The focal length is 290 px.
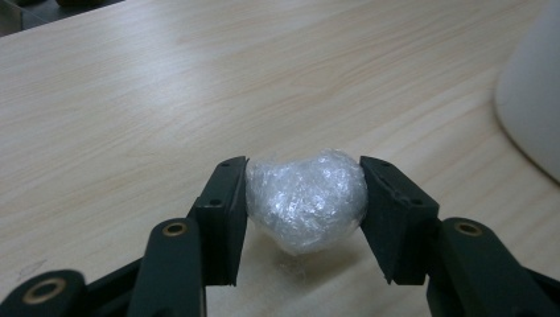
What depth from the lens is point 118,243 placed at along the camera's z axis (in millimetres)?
127

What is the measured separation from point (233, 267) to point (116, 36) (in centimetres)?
21.3

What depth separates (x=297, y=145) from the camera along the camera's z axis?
0.153 metres

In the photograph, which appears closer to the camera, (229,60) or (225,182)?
(225,182)

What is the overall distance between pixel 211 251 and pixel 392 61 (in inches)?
6.74

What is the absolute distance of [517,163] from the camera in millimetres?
143

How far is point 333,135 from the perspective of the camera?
156mm

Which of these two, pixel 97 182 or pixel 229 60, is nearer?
pixel 97 182

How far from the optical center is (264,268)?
119mm

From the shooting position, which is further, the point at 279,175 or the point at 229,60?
the point at 229,60

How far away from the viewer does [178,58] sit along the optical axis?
19.6 cm

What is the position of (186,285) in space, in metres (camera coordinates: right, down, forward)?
(-0.017, 0.023, 0.052)

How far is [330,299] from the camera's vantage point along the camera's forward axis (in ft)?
0.369

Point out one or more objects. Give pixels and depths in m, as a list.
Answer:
- table (131,99): 0.176 m

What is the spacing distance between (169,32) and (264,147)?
0.131 meters

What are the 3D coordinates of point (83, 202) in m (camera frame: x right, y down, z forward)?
(-0.095, 0.021, 0.138)

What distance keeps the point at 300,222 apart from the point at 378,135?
94mm

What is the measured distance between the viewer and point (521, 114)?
0.464 feet
